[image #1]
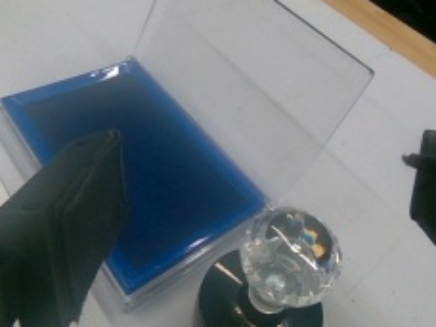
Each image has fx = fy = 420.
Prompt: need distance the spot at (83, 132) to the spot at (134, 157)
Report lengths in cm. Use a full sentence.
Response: The actual distance between the spot at (83, 132) and the spot at (134, 157) is close to 3.2 cm.

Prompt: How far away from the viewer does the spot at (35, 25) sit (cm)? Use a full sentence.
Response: The spot at (35, 25) lies at roughly 30.0 cm from the camera.

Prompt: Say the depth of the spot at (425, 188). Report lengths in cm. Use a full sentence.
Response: The spot at (425, 188) is at a depth of 9.3 cm.

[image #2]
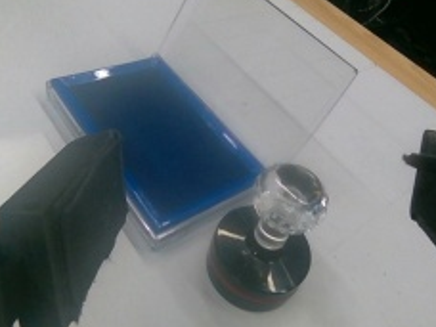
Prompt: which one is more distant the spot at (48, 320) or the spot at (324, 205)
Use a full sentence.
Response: In terms of distance to the camera, between the spot at (48, 320) and the spot at (324, 205) the larger belongs to the spot at (324, 205).

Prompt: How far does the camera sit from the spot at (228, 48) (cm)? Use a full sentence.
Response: The camera sees the spot at (228, 48) at a depth of 29.1 cm.

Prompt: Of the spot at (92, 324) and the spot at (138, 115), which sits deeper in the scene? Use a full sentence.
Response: Checking the spot at (92, 324) against the spot at (138, 115), the farther from the camera turns out to be the spot at (138, 115).

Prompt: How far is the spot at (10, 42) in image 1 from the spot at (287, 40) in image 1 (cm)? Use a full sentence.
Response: In the real scene, the spot at (10, 42) in image 1 and the spot at (287, 40) in image 1 are separated by 19.5 cm, point to point.

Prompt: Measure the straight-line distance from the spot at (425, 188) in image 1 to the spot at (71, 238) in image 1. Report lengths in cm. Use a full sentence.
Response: Measured point to point, the spot at (425, 188) in image 1 and the spot at (71, 238) in image 1 are 7.5 cm apart.

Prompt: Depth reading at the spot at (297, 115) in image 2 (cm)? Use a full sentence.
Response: The camera depth at the spot at (297, 115) in image 2 is 25.9 cm.

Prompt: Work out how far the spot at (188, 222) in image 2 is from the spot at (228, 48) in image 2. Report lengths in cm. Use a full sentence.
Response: Going straight from the spot at (188, 222) in image 2 to the spot at (228, 48) in image 2 covers 13.1 cm.

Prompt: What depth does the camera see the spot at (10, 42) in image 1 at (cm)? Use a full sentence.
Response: From the lens, the spot at (10, 42) in image 1 is about 28.5 cm away.

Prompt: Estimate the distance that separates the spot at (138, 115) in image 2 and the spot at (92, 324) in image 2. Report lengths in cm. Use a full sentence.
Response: The distance from the spot at (138, 115) in image 2 to the spot at (92, 324) in image 2 is 13.0 cm.

